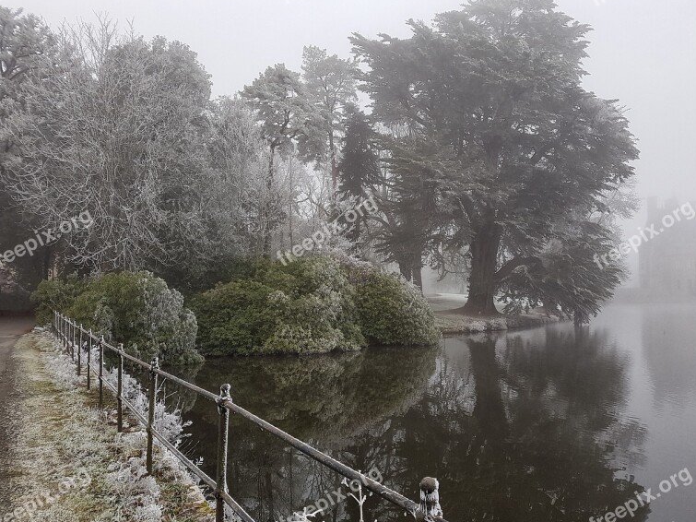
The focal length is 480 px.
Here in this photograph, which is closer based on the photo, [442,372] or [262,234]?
[442,372]

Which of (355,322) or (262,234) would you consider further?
(262,234)

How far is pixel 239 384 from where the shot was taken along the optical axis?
34.8 feet

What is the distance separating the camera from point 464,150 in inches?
1016

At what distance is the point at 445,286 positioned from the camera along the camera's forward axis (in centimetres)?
6174

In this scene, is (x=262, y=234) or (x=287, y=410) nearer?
(x=287, y=410)

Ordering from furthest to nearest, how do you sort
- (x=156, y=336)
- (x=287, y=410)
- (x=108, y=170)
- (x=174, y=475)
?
(x=108, y=170), (x=156, y=336), (x=287, y=410), (x=174, y=475)

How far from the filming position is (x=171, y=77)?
67.5 ft

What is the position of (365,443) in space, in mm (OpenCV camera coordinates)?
(251, 2607, 6767)

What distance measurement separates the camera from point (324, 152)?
2798 cm

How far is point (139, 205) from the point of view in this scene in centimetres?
1662

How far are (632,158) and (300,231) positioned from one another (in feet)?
55.7

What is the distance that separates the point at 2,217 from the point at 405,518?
27045 millimetres

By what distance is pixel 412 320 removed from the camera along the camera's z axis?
1721 centimetres

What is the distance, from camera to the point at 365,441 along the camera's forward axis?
686 cm

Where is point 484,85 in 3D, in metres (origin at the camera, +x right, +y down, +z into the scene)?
(6.77, -8.71, 23.62)

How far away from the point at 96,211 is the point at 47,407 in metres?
11.0

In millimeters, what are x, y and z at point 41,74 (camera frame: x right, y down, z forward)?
(-13053, -7959, 20560)

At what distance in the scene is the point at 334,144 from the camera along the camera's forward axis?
32627 mm

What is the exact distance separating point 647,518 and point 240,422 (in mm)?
5644

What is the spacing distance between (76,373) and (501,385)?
340 inches

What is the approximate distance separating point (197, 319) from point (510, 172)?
17633 mm

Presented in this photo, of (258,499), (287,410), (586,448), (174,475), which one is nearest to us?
(174,475)
